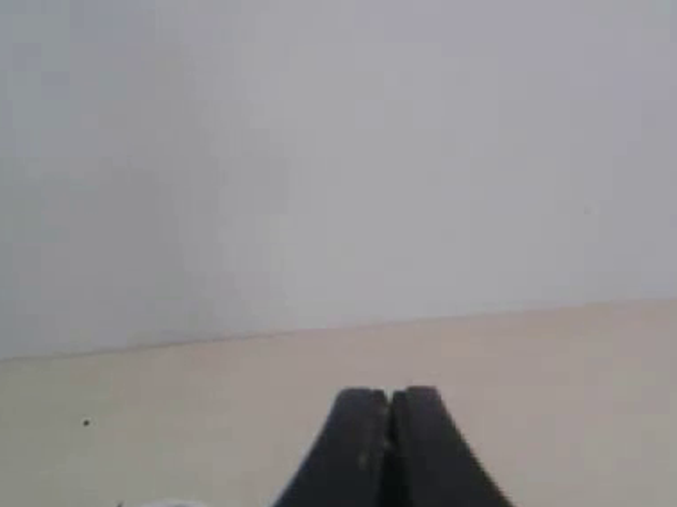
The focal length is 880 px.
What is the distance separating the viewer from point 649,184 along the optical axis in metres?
0.666

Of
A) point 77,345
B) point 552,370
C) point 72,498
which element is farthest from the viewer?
point 77,345

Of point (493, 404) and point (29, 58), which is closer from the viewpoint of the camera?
point (493, 404)

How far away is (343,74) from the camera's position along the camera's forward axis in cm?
64.7

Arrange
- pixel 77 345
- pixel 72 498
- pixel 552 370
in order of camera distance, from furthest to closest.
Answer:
1. pixel 77 345
2. pixel 552 370
3. pixel 72 498

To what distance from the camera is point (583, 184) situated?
670mm

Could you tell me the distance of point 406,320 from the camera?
0.724 m

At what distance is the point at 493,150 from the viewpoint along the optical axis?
0.663 metres

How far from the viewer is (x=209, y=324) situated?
29.38 inches

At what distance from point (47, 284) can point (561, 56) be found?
17.66 inches

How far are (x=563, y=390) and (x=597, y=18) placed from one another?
0.264 m

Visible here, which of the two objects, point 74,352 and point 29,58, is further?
point 74,352

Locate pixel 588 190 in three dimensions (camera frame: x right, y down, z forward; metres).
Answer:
(0.193, -0.049, 0.671)

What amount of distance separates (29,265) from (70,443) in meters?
0.177

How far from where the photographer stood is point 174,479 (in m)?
0.566

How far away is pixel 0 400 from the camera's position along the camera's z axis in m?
0.692

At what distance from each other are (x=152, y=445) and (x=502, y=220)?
0.307 metres

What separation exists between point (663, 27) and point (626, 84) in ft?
0.155

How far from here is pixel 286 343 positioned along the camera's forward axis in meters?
0.716

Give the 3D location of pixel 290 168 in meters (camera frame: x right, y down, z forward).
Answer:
(-0.037, -0.066, 0.681)

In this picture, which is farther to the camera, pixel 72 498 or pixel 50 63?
pixel 50 63

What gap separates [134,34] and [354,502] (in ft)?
1.993

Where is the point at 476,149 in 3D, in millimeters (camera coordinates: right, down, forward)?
(105, -80, 663)
